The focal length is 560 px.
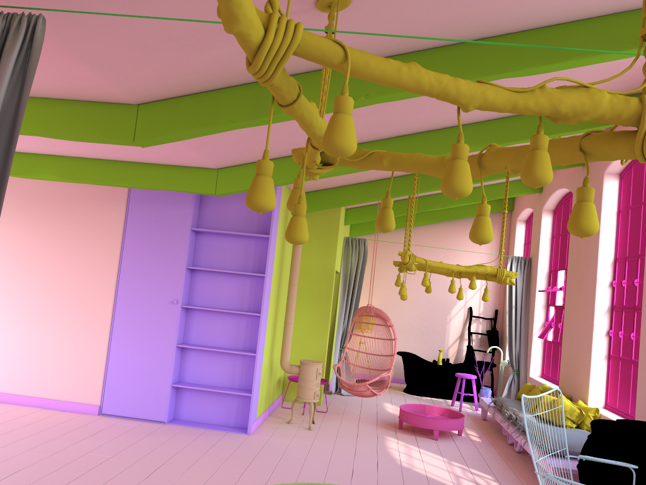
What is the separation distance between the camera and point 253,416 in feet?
21.9

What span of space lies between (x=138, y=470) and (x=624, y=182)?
631 cm

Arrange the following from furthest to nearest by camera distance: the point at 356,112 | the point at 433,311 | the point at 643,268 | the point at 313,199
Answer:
the point at 433,311, the point at 313,199, the point at 643,268, the point at 356,112

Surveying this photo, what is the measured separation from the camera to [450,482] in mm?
5559

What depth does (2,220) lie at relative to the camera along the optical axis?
23.0ft

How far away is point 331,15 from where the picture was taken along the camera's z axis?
291 cm

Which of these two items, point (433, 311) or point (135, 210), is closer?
point (135, 210)

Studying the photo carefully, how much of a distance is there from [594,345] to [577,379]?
0.61m

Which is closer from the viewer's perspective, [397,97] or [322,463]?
[397,97]

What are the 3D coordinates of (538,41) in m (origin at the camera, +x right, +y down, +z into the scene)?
(1.44, -1.39, 3.74)

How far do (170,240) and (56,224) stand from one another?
1494 mm

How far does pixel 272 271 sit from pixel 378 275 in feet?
17.4

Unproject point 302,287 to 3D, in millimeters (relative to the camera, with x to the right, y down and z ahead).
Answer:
(-323, 608, 8801)

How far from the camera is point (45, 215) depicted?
6980 millimetres

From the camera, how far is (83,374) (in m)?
6.76

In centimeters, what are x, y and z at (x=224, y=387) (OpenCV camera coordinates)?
(-120, 169, 682)

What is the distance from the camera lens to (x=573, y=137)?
2.02 m

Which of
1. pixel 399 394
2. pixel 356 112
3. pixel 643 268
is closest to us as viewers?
pixel 356 112

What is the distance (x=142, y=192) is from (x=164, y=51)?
383 centimetres

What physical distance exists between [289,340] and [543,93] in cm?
592

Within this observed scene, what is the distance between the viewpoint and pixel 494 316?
11588 millimetres

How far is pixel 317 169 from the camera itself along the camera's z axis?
286cm

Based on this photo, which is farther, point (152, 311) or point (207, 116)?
point (152, 311)
